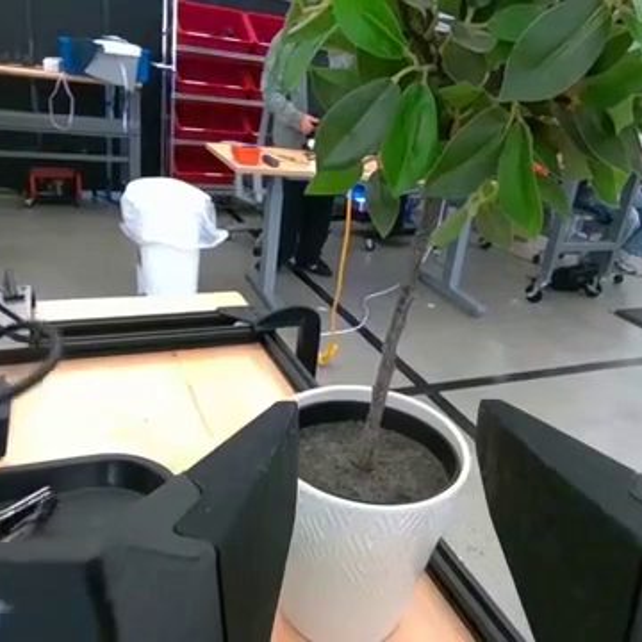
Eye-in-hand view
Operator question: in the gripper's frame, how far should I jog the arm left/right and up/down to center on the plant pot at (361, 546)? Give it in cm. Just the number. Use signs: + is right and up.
0.6, -17.2
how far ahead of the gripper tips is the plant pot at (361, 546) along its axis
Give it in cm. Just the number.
16.0
